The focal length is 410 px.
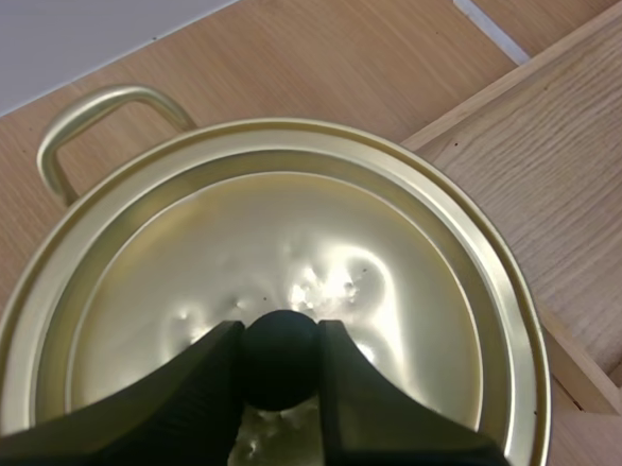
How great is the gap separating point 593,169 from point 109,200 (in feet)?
0.824

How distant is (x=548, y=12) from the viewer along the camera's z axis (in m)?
0.281

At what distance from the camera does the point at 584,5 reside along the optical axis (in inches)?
11.20

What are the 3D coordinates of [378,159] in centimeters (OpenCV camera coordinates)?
(2.5, -2.7, 15.2)

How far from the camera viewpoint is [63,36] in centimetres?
24.7

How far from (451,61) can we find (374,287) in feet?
0.629

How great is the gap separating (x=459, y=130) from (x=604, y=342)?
0.134m

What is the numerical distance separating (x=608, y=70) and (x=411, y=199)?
209mm

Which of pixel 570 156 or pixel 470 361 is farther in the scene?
pixel 570 156

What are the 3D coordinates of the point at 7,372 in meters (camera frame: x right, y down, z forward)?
(-0.090, 0.042, 0.125)

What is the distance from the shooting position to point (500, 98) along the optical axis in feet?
0.759

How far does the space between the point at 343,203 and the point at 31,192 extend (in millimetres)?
174

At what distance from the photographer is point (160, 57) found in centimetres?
25.1

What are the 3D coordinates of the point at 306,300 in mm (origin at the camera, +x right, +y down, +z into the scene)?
(-2, 22, 136)

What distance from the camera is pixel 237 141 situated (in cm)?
15.0

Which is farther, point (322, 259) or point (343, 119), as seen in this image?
point (343, 119)

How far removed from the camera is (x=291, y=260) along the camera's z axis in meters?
0.140

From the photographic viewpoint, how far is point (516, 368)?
5.24 inches

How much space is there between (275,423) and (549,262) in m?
0.170

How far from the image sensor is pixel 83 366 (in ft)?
0.434

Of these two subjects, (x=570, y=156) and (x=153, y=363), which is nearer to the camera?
(x=153, y=363)
